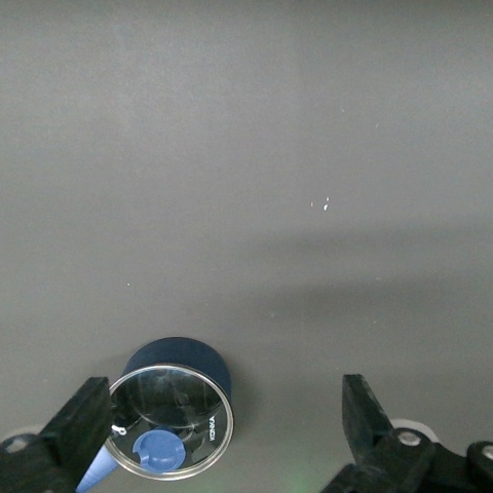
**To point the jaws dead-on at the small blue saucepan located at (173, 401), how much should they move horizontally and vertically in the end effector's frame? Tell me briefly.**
It's 3.8 inches left and 6.7 inches down.

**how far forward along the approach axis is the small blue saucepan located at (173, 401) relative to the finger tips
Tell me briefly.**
13.9 inches along the approach axis.

